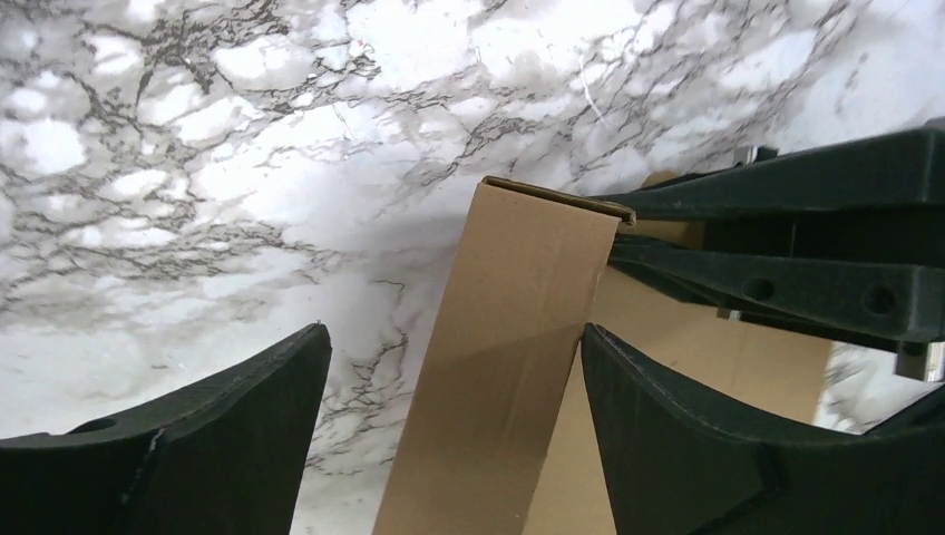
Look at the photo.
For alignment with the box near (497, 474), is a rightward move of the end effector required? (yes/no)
Yes.
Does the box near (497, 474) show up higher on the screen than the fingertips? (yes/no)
No.
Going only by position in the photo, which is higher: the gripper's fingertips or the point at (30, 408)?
In the photo, the gripper's fingertips appear higher than the point at (30, 408).
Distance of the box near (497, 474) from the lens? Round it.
It's roughly 15 centimetres from the lens.
